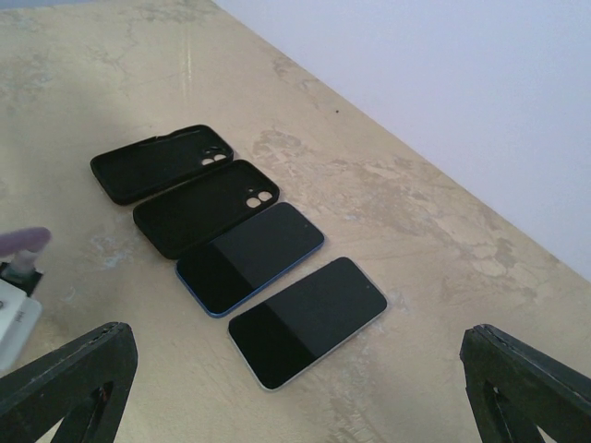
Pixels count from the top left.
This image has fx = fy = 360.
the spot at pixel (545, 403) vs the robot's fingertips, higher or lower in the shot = Lower
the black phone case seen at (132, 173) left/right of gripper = Left
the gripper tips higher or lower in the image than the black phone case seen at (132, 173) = Lower
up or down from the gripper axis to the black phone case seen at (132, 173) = Down
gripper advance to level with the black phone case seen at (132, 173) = 0.310 meters
